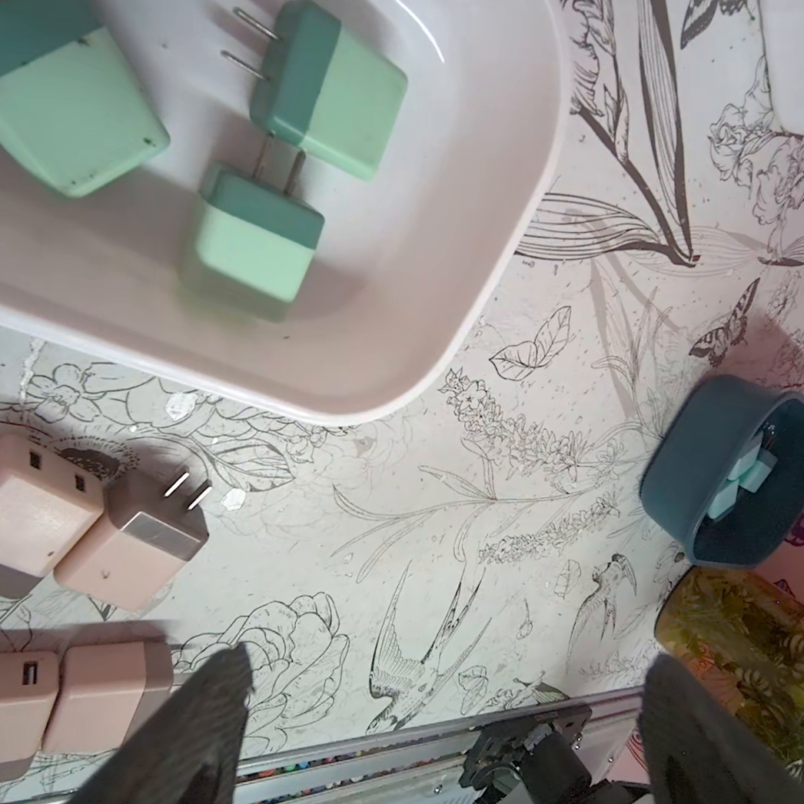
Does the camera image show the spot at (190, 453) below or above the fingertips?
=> Above.
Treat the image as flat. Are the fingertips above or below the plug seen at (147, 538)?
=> Below.
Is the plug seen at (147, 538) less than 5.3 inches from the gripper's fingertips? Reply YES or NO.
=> NO.
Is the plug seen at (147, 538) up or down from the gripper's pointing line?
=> Down.
